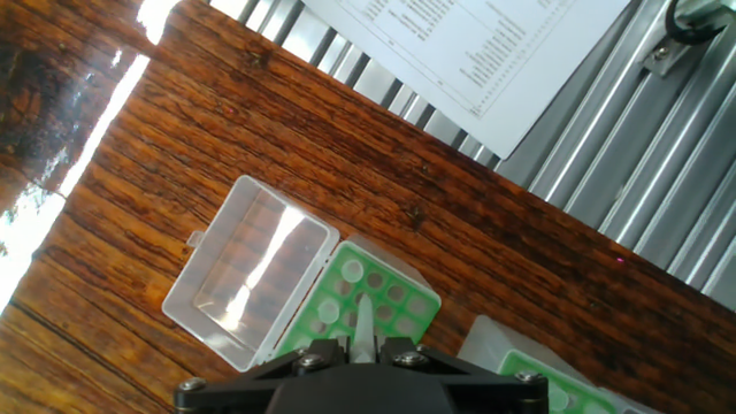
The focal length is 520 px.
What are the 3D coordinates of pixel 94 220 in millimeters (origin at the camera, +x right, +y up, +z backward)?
(-271, -18, -510)

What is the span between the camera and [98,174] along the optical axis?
508mm

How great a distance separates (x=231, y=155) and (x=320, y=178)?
3.51 inches

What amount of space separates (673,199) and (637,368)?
0.17m

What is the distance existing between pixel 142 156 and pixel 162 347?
0.19 metres

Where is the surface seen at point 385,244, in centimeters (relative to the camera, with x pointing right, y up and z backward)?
(1.4, -4.1, -50.9)

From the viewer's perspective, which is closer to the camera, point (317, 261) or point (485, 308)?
point (317, 261)

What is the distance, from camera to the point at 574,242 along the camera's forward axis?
0.51m

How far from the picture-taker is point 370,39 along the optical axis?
50.2cm

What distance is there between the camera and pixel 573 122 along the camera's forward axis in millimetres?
506

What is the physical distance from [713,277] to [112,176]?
59.6 centimetres

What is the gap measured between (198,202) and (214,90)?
11.1 cm

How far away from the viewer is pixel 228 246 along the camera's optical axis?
0.45m

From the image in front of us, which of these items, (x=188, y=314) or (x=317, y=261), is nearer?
(x=317, y=261)

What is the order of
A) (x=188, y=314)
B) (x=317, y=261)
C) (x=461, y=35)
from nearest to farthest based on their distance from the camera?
(x=317, y=261), (x=188, y=314), (x=461, y=35)

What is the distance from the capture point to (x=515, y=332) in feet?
1.59

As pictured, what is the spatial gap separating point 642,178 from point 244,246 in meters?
0.39

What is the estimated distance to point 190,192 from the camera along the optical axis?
1.669 ft

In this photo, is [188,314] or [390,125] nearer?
[188,314]

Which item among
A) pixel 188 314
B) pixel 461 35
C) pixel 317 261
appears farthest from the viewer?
pixel 461 35

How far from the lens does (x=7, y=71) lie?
1.655 feet

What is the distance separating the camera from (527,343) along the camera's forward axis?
0.45 m

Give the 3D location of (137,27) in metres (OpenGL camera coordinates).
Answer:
(-0.226, 0.169, -0.503)
